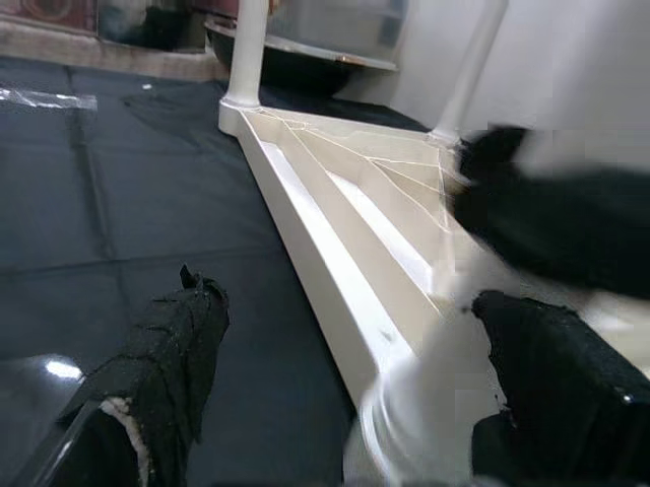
Relative to the spot at pixel (326, 386), the spot at pixel (309, 236) is further back by 0.061 meters.
Ranking the spot at pixel (268, 245) and the spot at pixel (234, 86) by depth, the farther comes out as the spot at pixel (234, 86).
The distance between the lens and the spot at pixel (80, 269) is 0.221 meters.
Behind the spot at pixel (188, 229), at a greater camera distance, sits the spot at pixel (202, 57), by 0.653 meters.
Between the spot at pixel (309, 236) and the spot at pixel (80, 269), the distance is 0.126 meters.
The spot at pixel (188, 229) lies at a distance from the spot at pixel (234, 86) of about 0.276 meters.
